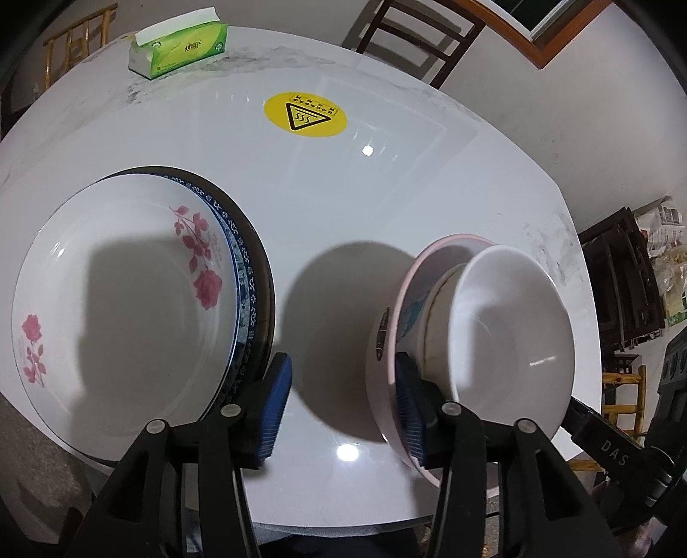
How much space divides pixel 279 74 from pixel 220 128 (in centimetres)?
15.8

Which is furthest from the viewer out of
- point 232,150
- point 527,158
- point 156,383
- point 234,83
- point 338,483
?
point 527,158

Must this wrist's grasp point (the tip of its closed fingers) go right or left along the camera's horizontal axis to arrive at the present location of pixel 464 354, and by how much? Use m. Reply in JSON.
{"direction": "right", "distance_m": 0.086}

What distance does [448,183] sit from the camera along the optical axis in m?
0.293

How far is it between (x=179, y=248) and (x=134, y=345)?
6.9cm

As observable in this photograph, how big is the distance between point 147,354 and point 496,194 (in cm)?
45.5

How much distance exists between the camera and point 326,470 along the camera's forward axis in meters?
0.148

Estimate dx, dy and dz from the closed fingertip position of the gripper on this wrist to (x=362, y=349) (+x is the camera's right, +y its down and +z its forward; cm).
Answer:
(1.4, 0.6, 5.4)

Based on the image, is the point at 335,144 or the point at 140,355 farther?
the point at 335,144

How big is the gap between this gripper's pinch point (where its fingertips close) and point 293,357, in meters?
0.049

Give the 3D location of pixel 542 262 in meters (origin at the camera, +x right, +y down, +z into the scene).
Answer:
(0.318, -0.047, 0.332)

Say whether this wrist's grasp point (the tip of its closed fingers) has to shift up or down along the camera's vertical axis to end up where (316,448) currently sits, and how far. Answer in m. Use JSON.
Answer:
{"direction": "down", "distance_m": 0.068}

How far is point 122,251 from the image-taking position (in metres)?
0.131

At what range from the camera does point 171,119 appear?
0.622ft

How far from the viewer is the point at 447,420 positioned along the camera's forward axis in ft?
0.234

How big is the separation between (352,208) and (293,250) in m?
0.069

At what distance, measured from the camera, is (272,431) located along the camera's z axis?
8.1cm

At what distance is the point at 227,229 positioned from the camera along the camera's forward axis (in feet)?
0.498

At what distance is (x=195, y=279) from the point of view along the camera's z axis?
141mm

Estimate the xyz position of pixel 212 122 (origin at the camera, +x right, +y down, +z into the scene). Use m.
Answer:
(-0.132, -0.173, 0.205)

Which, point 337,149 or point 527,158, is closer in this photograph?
point 337,149

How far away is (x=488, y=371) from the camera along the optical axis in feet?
0.528

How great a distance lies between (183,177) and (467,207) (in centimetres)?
30.2

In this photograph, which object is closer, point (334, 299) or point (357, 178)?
point (334, 299)

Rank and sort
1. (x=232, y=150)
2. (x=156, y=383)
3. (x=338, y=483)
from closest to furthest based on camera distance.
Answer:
(x=156, y=383), (x=338, y=483), (x=232, y=150)

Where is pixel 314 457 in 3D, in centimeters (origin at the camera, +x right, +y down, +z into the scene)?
(-1.8, 10.9, 14.9)

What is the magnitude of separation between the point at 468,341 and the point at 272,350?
132 mm
